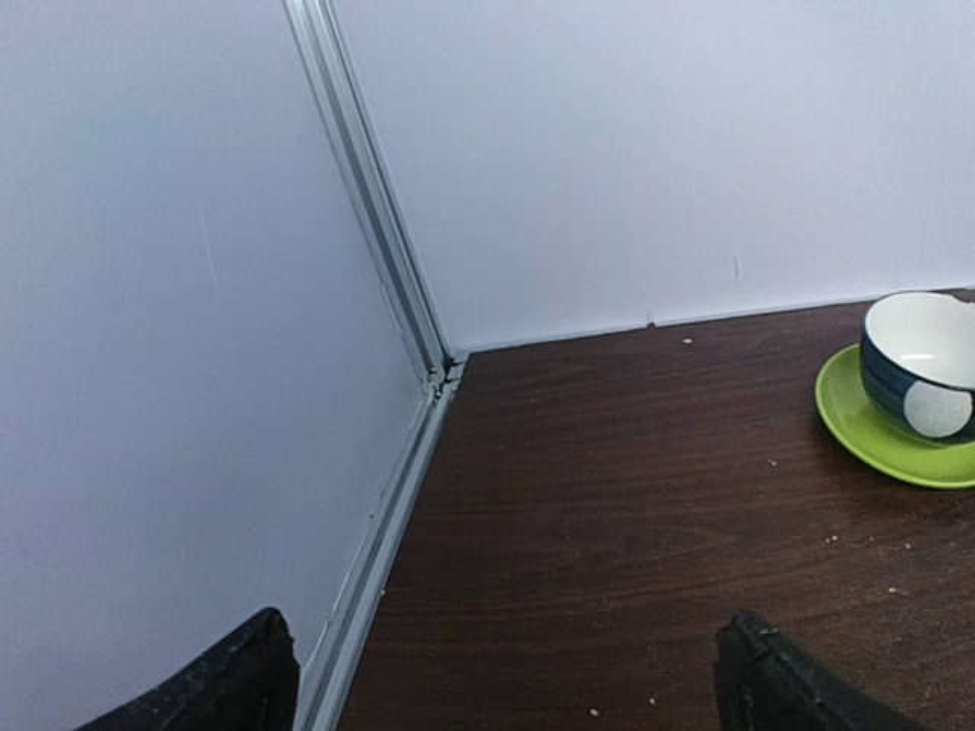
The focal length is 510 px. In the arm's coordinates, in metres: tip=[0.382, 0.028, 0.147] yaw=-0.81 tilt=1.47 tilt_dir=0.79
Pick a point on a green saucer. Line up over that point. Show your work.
Green saucer: pixel (919, 463)
Where the gripper would land: below the picture
Offset right in the picture ~ 0.223 m
Offset up in the picture ~ 0.124 m
Picture right, in the arm's axes = (cos(yaw), sin(yaw)) = (cos(-0.81), sin(-0.81)) = (0.689, -0.724)
Picture up, in the arm's axes = (-sin(yaw), cos(yaw)) = (0.724, 0.689)
Move = offset right * picture right + offset up * picture up = 0.223 * (0.689, -0.724) + 0.124 * (0.724, 0.689) = (0.243, -0.076) m
New position = tip + move = (0.382, 0.028) + (0.243, -0.076) = (0.625, -0.048) m
Distance to move = sqrt(0.243**2 + (-0.076)**2) = 0.255 m
Lined up already (within 0.02 m)? 0.255 >= 0.02, so no
